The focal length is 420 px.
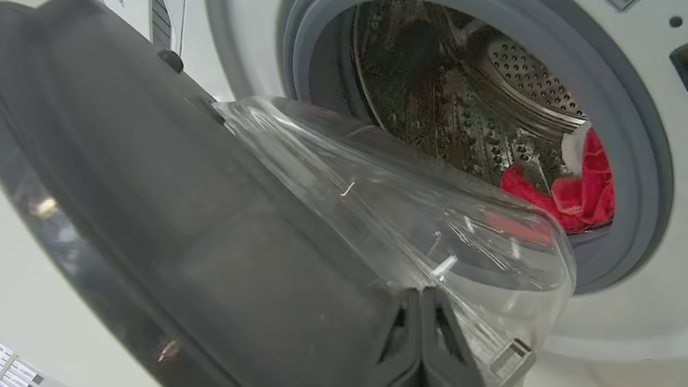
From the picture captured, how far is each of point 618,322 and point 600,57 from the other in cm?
23.5

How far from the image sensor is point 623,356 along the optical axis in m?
0.324

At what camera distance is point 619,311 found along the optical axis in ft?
0.955

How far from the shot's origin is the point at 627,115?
0.596 ft

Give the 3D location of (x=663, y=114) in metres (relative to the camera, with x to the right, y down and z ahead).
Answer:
(0.145, -0.037, 0.173)

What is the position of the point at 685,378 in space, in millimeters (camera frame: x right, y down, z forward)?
(268, 145, 280)

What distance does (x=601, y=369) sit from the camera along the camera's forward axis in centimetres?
36.1

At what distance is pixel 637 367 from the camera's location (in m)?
0.317

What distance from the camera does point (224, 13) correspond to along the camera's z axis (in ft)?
1.158

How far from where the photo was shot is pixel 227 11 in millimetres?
348

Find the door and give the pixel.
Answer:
(148, 209)

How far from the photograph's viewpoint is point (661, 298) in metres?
0.251
